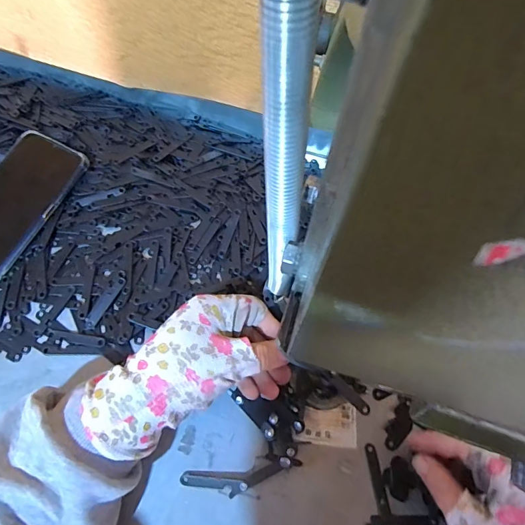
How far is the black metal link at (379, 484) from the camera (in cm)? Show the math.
Edges: (368, 443), (385, 516)
Real span ≈ 5.9 cm
Apparent span = √((385 − 368)² + (516 − 443)²) = 75 px
Focal length ≈ 410 px
Distance = focal length × real span / apparent span = 410 × 5.9 / 75 = 32.3 cm
